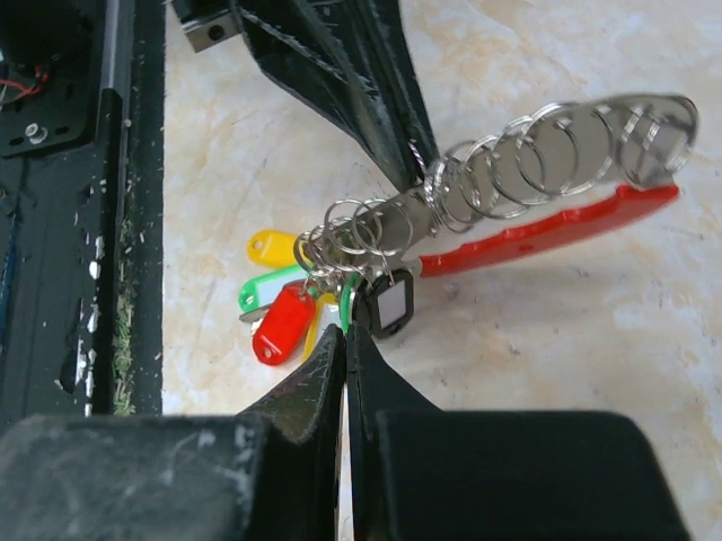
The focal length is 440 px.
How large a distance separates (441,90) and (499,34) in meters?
0.056

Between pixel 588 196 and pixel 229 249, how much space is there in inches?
8.02

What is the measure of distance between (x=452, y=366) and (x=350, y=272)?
8.3 cm

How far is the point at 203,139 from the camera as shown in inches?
11.60

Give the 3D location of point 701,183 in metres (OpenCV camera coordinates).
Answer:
(0.178, -0.048, 0.229)

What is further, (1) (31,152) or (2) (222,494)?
(1) (31,152)

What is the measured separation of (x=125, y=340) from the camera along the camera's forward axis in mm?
272

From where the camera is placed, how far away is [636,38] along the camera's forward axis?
265 millimetres

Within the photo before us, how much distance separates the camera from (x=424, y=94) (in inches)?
10.89

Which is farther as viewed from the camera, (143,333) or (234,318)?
(143,333)

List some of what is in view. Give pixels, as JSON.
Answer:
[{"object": "keyring", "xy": [494, 213]}]

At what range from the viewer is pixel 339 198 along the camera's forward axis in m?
0.262

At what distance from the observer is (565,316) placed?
218 mm

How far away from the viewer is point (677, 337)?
20.6 cm

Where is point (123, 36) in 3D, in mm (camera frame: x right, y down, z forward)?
(-194, -194, 357)

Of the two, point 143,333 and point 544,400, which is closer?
point 544,400

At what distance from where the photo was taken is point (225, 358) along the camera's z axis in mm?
240
